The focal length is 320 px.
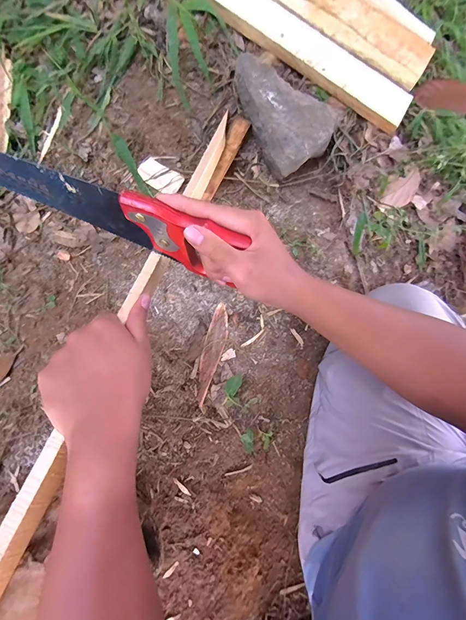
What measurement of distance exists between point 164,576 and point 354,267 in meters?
0.559

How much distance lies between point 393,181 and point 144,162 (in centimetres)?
42.3

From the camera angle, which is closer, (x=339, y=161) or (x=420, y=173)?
(x=339, y=161)

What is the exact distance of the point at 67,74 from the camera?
0.530 metres

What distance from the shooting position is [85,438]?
10.70 inches

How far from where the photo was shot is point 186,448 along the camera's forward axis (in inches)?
18.27

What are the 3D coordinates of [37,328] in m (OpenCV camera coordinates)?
(-0.300, 0.029, 0.484)

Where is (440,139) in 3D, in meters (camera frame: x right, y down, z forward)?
(0.358, -0.295, 0.545)

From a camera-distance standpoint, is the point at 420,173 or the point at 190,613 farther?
the point at 420,173

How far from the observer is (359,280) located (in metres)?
0.585

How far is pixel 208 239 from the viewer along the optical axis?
0.992 ft

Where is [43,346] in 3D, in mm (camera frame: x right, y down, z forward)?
(-285, 55, 475)

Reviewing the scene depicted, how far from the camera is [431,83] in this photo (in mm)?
539

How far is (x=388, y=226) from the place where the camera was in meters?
0.575

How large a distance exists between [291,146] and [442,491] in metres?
0.468

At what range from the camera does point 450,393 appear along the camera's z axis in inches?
12.66

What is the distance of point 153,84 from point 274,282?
1.395ft

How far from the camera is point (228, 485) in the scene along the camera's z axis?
1.582 feet

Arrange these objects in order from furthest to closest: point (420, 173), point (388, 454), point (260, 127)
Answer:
point (420, 173), point (260, 127), point (388, 454)

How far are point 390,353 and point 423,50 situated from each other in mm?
484

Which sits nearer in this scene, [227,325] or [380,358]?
[380,358]

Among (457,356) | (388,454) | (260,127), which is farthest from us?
(260,127)

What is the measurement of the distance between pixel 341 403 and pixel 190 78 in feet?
1.875
